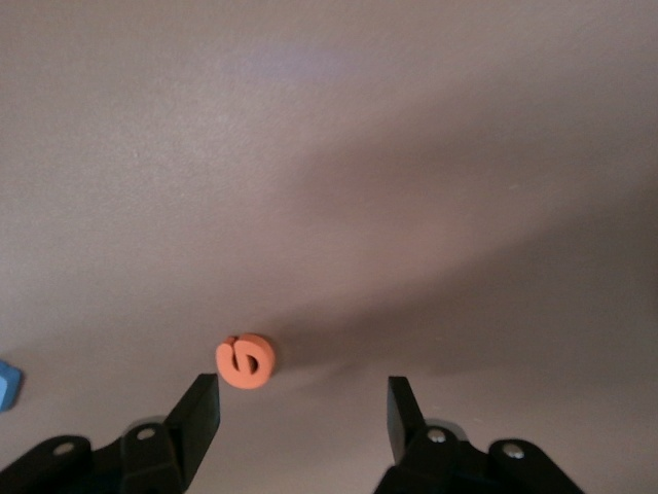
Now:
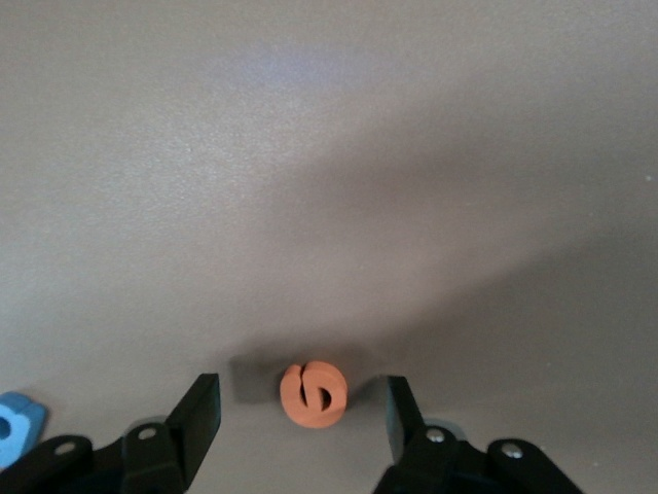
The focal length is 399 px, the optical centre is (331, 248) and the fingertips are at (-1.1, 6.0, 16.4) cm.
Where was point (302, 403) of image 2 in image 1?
[235, 369]
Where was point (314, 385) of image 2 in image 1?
[244, 354]
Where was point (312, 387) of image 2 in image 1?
[242, 355]
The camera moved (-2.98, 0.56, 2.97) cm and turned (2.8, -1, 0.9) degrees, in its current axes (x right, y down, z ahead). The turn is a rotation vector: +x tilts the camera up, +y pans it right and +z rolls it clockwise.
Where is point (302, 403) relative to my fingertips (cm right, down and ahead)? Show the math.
Same point in image 1: (235, 369)
Lens distortion: small
Without the rotation = (235, 369) rotated by (-2.8, 1, -0.9) degrees = (243, 392)
Disparity in x = 243 - 302 = -59 px
Pixels from centre = 243 - 331 = -88 px
Depth = (focal length · move right - pixels from centre · move ahead) / disparity = (399 · (-2.98) - (-88) · 2.97) / (-59) = (-1189.02 - (-261.36)) / (-59) = -927.66 / (-59) = 15.7 cm
Right of the camera = (x - centre x) · depth / focal length = (302 - 331) · 15.7 / 399 = -1.1 cm
Down from the camera = (y - centre y) · depth / focal length = (403 - 248) · 15.7 / 399 = 6.1 cm
Offset = (right, down, depth) - fingertips = (-1.1, 6.1, 15.7) - (-1.1, 6.0, 16.4) = (0.0, 0.1, -0.7) cm
Between the fingers? yes
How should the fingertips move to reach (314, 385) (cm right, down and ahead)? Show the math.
Same point in image 1: (244, 354)
Lens distortion: small
Without the rotation = (244, 354) rotated by (-2.8, 1, -0.9) degrees = (252, 376)
Disparity in x = 252 - 314 = -62 px
Pixels from centre = 252 - 331 = -79 px
Depth = (focal length · move right - pixels from centre · move ahead) / disparity = (399 · (-2.98) - (-79) · 2.97) / (-62) = (-1189.02 - (-234.63)) / (-62) = -954.39 / (-62) = 15.4 cm
Right of the camera = (x - centre x) · depth / focal length = (314 - 331) · 15.4 / 399 = -0.7 cm
Down from the camera = (y - centre y) · depth / focal length = (385 - 248) · 15.4 / 399 = 5.3 cm
Offset = (right, down, depth) - fingertips = (-0.7, 5.3, 15.4) - (-1.1, 6.0, 16.4) = (0.4, -0.7, -1.0) cm
Between the fingers? yes
